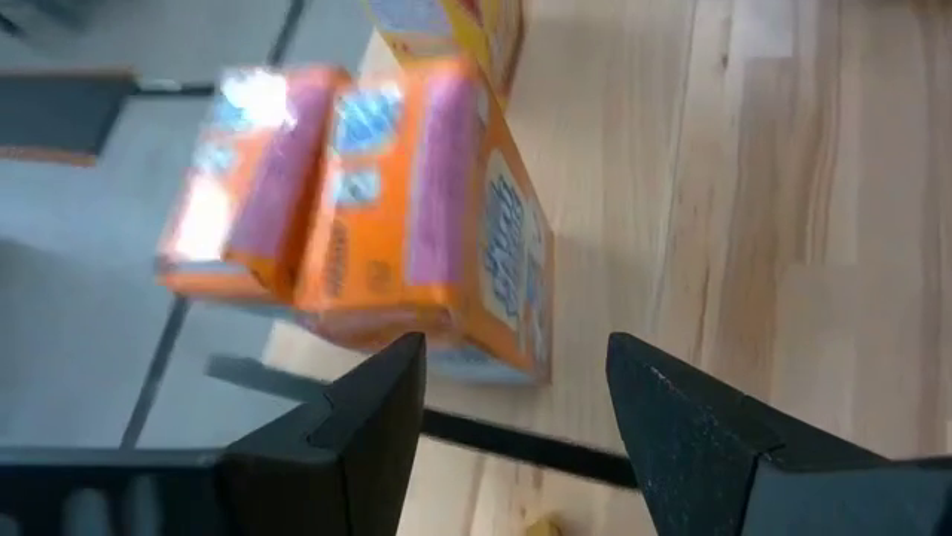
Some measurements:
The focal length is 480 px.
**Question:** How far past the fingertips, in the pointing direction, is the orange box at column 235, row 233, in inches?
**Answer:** 0.9 in

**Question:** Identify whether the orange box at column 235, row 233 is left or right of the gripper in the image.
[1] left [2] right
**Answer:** 1

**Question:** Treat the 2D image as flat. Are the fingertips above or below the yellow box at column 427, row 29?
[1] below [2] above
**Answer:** 1

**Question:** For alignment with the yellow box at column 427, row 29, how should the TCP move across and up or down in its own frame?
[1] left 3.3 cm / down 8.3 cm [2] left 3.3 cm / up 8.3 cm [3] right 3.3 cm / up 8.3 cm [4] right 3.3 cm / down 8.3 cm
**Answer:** 2

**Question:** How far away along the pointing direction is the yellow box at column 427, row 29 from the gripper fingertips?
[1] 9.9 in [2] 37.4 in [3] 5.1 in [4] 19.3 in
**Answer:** 3

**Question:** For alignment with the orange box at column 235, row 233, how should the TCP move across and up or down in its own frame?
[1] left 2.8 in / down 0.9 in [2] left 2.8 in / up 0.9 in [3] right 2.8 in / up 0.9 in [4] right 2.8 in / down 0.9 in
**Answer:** 2

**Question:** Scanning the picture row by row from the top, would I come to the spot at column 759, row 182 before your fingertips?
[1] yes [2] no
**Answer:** 1

